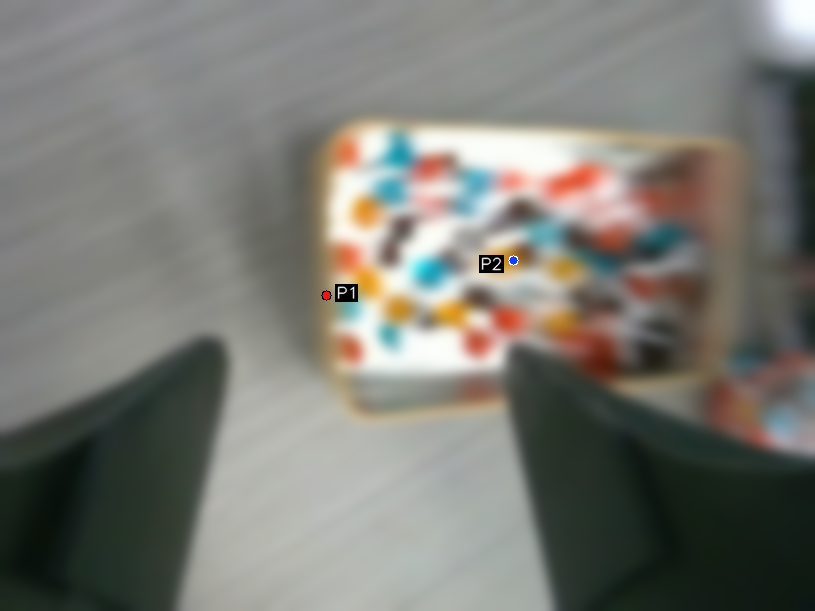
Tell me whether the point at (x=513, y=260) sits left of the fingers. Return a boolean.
False
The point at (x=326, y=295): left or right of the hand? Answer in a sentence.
I'm going with left.
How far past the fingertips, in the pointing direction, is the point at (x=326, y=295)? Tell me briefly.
About 7.2 cm.
